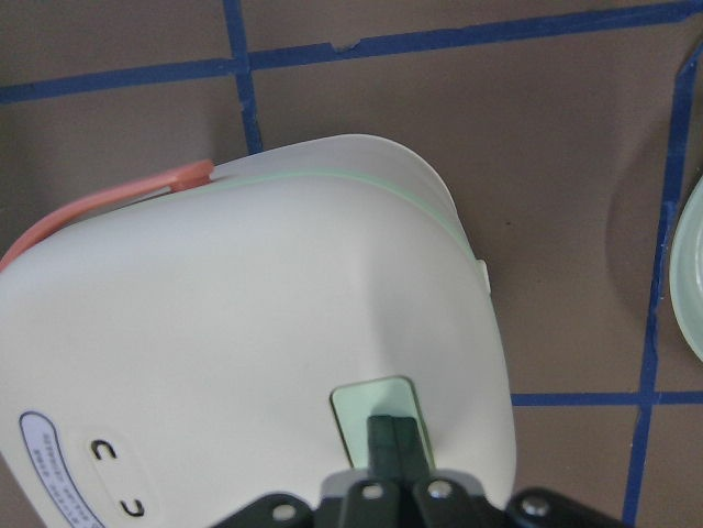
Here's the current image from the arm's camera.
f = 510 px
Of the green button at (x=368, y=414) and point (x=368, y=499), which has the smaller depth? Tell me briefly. Going with point (x=368, y=499).
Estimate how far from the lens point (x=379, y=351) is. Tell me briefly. 14.4 cm or so.
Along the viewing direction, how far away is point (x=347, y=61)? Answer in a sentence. That's 28.8 cm.
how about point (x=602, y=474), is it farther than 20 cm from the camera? yes
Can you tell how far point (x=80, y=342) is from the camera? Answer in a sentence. Its depth is about 15.4 cm.
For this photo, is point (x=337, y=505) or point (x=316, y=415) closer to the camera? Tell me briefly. Going with point (x=337, y=505).
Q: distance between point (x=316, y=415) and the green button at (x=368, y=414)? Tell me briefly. Roughly 1.6 cm.
